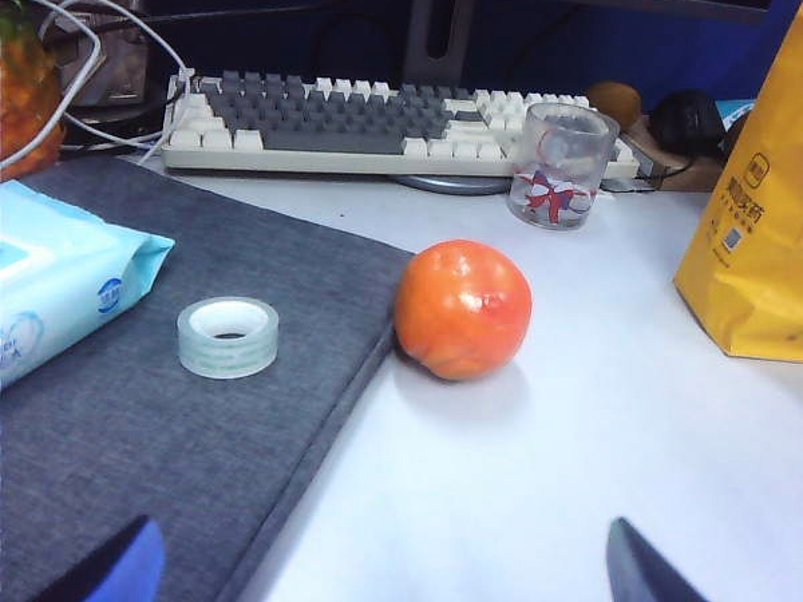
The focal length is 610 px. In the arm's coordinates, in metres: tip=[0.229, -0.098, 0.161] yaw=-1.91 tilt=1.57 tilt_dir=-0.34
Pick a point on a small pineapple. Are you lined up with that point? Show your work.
Small pineapple: at (28, 67)
Where the gripper would land if lowered straight down: below the image
Offset right in the image ≈ -0.262 m
Offset up in the image ≈ 0.346 m
Image right, in the arm's axes = (cos(yaw), sin(yaw)) = (cos(-1.91), sin(-1.91)) = (-0.333, -0.943)
Image up, in the arm's axes = (-sin(yaw), cos(yaw)) = (0.943, -0.333)
Move = offset right * image right + offset up * image up = -0.262 * (-0.333, -0.943) + 0.346 * (0.943, -0.333) = (0.414, 0.132) m
New position = tip + move = (0.229, -0.098) + (0.414, 0.132) = (0.643, 0.034) m
Distance to move = sqrt(0.414^2 + 0.132^2) = 0.435 m
Lined up (within 0.02 m)? 0.435 >= 0.02, so no
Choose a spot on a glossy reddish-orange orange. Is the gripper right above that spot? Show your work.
Glossy reddish-orange orange: at (465, 300)
Where the gripper would land if lowered straight down: below the image
Offset right in the image ≈ 0.028 m
Offset up in the image ≈ 0.198 m
Image right, in the arm's axes = (cos(yaw), sin(yaw)) = (cos(-1.91), sin(-1.91)) = (-0.333, -0.943)
Image up, in the arm's axes = (-sin(yaw), cos(yaw)) = (0.943, -0.333)
Move = offset right * image right + offset up * image up = 0.028 * (-0.333, -0.943) + 0.198 * (0.943, -0.333) = (0.177, -0.092) m
New position = tip + move = (0.229, -0.098) + (0.177, -0.092) = (0.406, -0.190) m
Distance to move = sqrt(0.177^2 + (-0.092)^2) = 0.199 m
Lined up (within 0.02 m)? 0.199 >= 0.02, so no
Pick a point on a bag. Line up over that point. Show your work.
Bag: at (766, 277)
Where the gripper would land if lowered straight down: below the image
Offset right in the image ≈ 0.223 m
Offset up in the image ≈ 0.279 m
Image right, in the arm's axes = (cos(yaw), sin(yaw)) = (cos(-1.91), sin(-1.91)) = (-0.333, -0.943)
Image up, in the arm's axes = (-sin(yaw), cos(yaw)) = (0.943, -0.333)
Move = offset right * image right + offset up * image up = 0.223 * (-0.333, -0.943) + 0.279 * (0.943, -0.333) = (0.189, -0.303) m
New position = tip + move = (0.229, -0.098) + (0.189, -0.303) = (0.418, -0.401) m
Distance to move = sqrt(0.189^2 + (-0.303)^2) = 0.357 m
Lined up already (within 0.02 m)? 0.357 >= 0.02, so no
